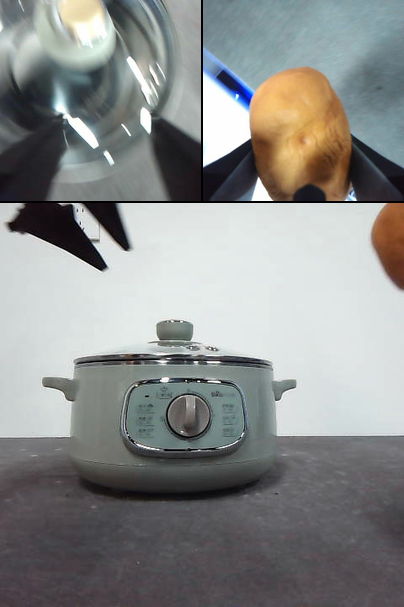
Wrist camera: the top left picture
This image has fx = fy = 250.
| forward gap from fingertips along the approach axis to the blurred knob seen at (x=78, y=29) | 9.5 centimetres |
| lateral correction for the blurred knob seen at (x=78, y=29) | left 2.4 centimetres |
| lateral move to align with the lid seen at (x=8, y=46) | left 11.4 centimetres |
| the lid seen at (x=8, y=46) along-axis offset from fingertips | 17.7 centimetres |
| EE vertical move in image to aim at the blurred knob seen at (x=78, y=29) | up |
